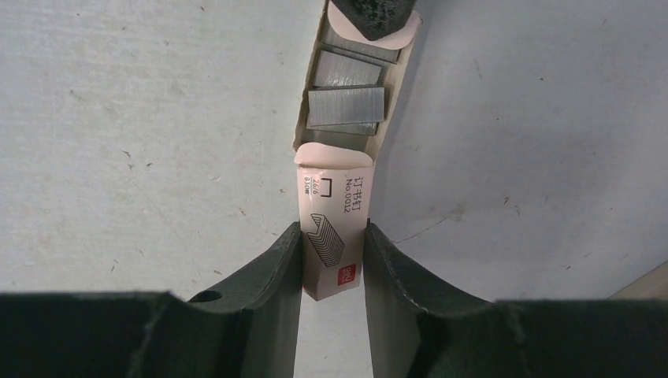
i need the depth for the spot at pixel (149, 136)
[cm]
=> The spot at pixel (149, 136) sits about 13.0 cm away.
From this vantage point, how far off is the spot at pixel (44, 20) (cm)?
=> 11.1 cm from the camera.
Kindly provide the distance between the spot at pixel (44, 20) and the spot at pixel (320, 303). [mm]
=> roughly 157 mm
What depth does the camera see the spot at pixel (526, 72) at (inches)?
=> 5.2 in or so.
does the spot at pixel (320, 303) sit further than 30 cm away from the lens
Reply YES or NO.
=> NO
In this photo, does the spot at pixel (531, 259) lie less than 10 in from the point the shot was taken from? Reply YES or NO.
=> YES
